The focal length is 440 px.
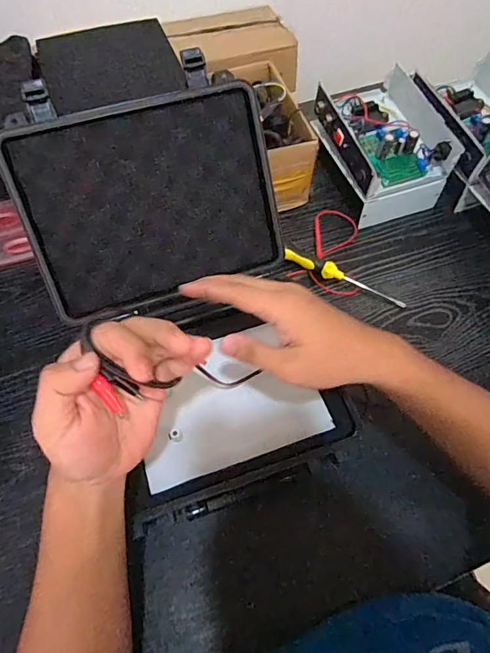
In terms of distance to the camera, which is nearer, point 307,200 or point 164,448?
point 164,448

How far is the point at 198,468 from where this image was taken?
19.00 inches

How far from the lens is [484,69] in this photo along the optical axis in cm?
72.3

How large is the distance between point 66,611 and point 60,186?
1.288 ft

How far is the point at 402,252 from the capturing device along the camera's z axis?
27.34 inches

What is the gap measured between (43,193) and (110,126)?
101 millimetres

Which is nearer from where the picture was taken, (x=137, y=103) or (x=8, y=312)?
(x=137, y=103)

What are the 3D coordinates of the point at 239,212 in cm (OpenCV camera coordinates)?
(-0.7, -13.8, 52.0)

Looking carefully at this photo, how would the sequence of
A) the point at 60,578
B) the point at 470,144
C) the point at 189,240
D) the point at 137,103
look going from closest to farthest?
the point at 60,578 → the point at 137,103 → the point at 189,240 → the point at 470,144

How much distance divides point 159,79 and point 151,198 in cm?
28.4

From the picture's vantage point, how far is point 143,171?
0.481 m

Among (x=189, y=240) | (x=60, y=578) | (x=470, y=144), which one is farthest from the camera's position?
(x=470, y=144)

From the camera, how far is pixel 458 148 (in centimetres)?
63.2

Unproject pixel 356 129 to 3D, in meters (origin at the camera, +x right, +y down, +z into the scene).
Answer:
(0.177, -0.311, 0.672)

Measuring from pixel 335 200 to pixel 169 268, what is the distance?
1.275 feet

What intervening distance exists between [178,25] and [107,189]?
2.512 ft

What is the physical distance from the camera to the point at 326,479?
540mm

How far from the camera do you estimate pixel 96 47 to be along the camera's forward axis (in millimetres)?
637

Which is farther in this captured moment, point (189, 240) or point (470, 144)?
point (470, 144)

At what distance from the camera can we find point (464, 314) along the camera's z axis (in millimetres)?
629

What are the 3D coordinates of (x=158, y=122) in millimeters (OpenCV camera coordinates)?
(-94, -222, 460)

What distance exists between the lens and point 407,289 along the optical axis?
0.651m

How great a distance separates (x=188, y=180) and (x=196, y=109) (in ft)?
0.252
